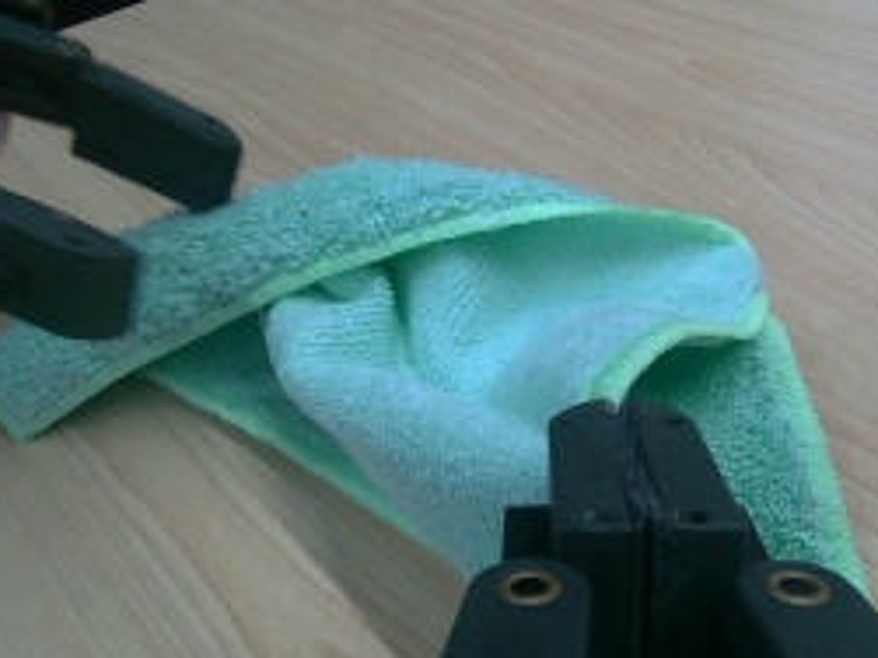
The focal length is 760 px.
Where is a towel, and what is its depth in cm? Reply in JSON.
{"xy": [411, 302], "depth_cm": 18.9}
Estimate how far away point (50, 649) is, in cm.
18.0
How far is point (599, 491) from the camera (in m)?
0.085
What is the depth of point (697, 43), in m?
0.370
